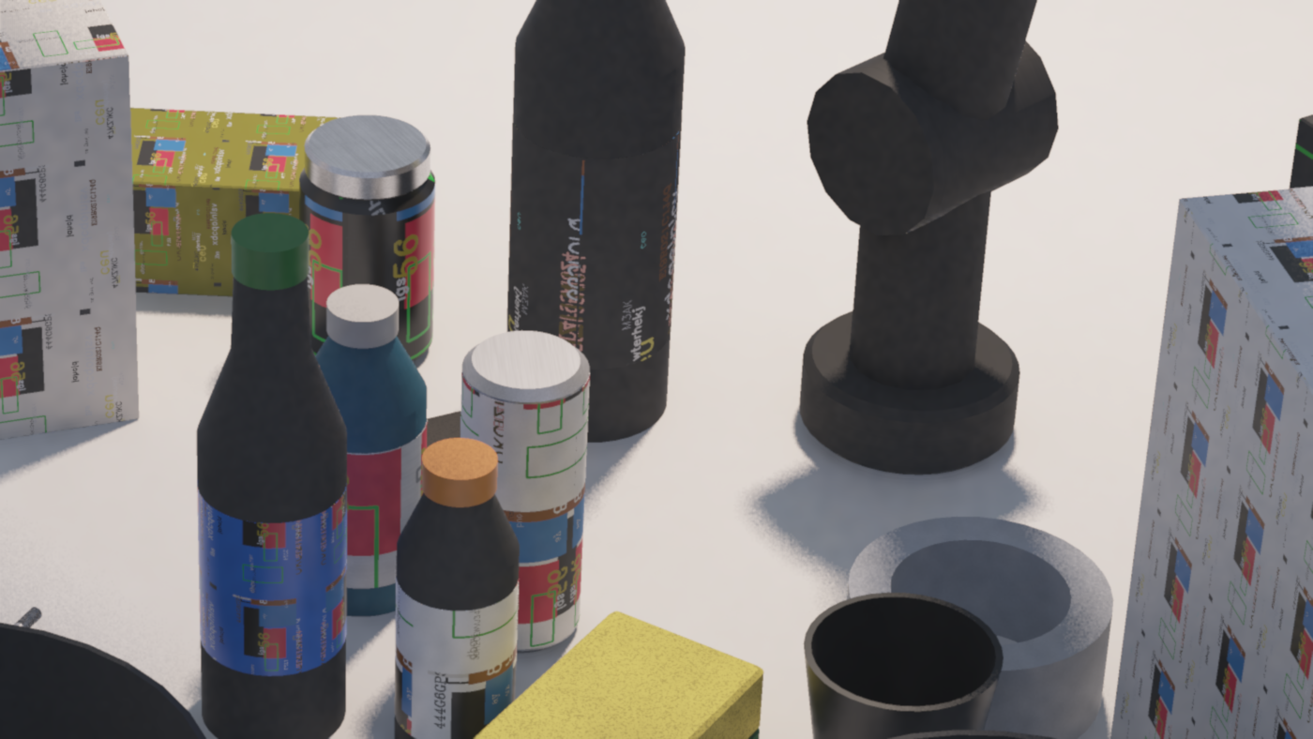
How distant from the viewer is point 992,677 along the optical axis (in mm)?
1635

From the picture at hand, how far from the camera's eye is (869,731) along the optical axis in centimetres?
162.5

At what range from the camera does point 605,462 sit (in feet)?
6.24

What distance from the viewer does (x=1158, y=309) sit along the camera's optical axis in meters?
2.04

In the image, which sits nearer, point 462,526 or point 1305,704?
point 1305,704

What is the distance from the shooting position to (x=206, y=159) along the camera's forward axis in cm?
199.6

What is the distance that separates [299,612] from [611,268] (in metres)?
0.27

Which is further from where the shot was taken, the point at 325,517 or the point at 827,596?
the point at 827,596

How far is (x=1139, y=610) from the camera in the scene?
1.61 m

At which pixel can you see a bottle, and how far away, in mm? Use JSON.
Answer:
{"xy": [272, 507], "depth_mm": 1643}

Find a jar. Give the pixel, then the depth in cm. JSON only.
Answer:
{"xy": [370, 219], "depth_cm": 190.3}

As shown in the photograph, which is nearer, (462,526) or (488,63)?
(462,526)

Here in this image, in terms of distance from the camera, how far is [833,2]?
7.538 feet

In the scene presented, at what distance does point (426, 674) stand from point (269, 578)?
75mm

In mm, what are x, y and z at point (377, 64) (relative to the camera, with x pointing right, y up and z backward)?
(-149, 162, -2214)

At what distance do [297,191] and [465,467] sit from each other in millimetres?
368

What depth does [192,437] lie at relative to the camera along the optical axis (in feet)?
6.25

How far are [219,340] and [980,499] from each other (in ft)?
1.22

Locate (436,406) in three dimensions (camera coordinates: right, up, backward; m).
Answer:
(-0.102, -0.017, -1.935)
